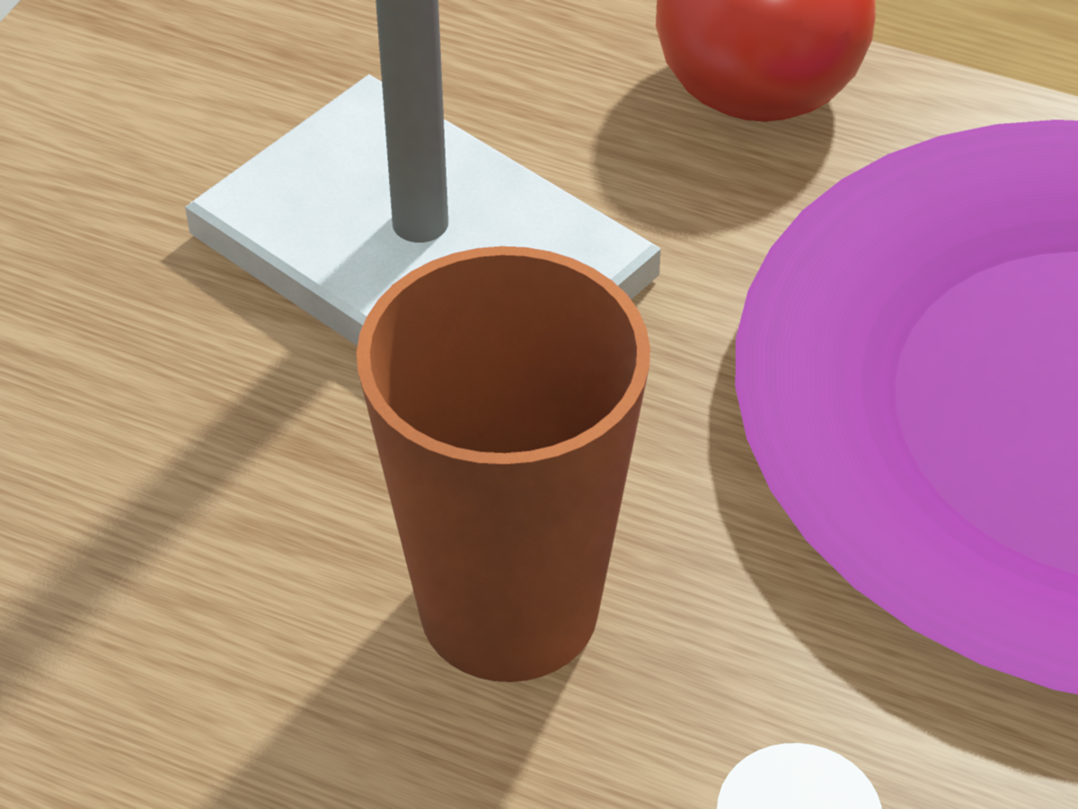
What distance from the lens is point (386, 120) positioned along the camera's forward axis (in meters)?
0.613

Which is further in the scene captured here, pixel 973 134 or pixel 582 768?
pixel 973 134

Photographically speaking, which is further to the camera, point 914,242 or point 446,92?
point 446,92

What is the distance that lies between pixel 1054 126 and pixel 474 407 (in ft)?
0.750

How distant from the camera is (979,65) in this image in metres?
2.002

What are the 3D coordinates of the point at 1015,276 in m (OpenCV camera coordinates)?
(0.140, -0.038, 0.649)

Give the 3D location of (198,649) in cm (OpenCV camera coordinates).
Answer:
(-8.7, 6.3, 56.8)

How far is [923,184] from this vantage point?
2.170 ft

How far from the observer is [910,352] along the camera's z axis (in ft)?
2.065

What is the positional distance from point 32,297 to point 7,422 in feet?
0.157

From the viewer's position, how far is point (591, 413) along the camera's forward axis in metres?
0.542

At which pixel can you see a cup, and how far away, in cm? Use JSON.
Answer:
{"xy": [505, 390], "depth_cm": 55.1}

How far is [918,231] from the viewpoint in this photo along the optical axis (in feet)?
2.139

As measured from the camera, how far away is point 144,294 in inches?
25.62

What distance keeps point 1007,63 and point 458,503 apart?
1606 mm

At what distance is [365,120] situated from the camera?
67.8 centimetres

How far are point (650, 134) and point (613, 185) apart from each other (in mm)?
26

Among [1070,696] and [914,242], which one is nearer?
[1070,696]
